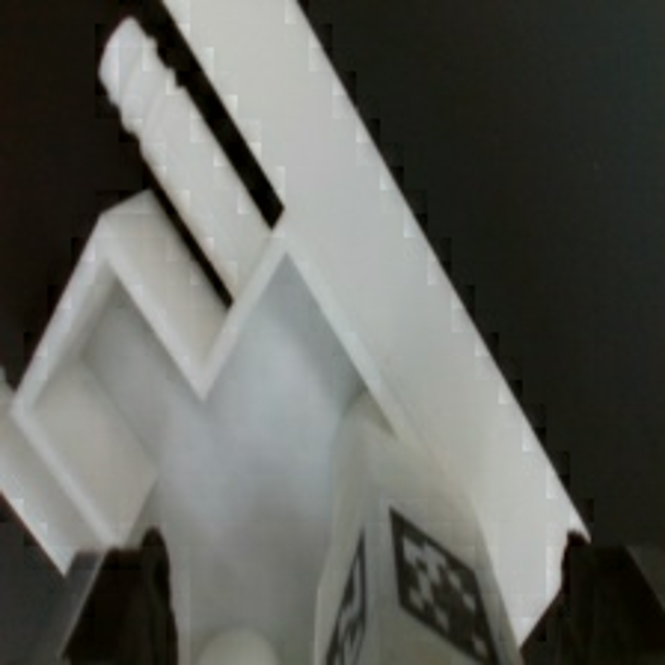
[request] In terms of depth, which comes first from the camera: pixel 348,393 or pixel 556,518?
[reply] It's pixel 556,518.
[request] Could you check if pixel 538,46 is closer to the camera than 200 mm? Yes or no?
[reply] yes
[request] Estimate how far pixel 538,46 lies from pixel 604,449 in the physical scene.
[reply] About 76 mm, straight-line.
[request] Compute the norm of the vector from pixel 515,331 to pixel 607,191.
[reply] The distance is about 35 mm.
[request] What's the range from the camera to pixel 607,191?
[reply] Roughly 141 mm.
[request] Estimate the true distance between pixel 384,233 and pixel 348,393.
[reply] 43 mm
